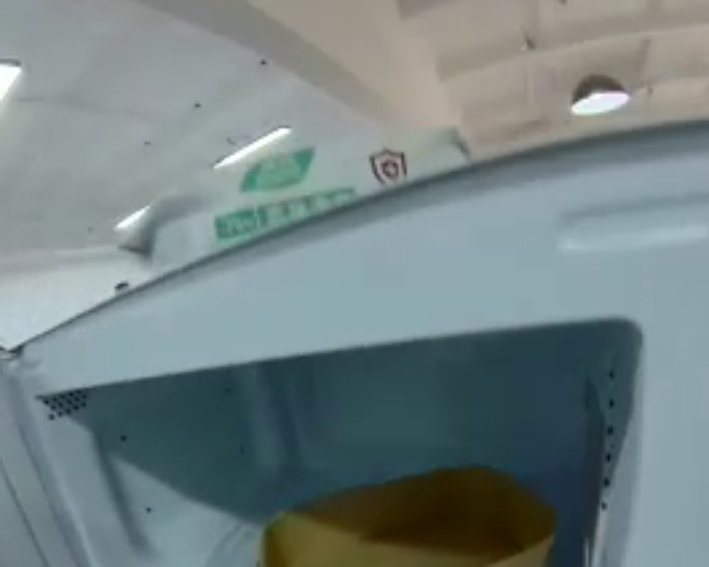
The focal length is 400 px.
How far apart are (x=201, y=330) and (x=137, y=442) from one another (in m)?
0.207

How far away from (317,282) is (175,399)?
26.7cm

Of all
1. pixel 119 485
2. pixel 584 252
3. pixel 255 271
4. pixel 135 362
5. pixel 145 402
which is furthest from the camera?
pixel 145 402

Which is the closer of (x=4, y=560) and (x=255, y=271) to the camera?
(x=255, y=271)

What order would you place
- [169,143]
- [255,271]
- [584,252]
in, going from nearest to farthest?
[584,252], [255,271], [169,143]

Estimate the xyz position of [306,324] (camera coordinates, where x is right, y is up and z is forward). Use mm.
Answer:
(-12, -11, 106)

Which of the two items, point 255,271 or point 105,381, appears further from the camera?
point 105,381

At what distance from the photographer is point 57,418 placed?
20.2 cm

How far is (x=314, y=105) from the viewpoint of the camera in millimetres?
5201

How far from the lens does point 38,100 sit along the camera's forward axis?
127.22 inches

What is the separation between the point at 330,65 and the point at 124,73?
2.667 m

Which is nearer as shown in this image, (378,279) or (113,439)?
(378,279)

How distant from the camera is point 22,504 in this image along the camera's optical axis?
0.168 meters

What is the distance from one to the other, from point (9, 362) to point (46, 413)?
41 mm

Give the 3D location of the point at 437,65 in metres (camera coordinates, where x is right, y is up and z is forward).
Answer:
(1.016, 2.554, 4.867)

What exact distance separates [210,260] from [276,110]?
555.4 centimetres

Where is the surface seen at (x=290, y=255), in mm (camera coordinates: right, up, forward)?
(-16, 7, 104)

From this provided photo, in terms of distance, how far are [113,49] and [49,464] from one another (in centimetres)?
424.2

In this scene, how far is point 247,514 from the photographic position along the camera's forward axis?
33.2 cm

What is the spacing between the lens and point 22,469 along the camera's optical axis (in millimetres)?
176

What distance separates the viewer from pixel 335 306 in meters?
0.102

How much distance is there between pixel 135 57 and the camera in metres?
3.470

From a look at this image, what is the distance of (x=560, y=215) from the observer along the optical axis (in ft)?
0.268
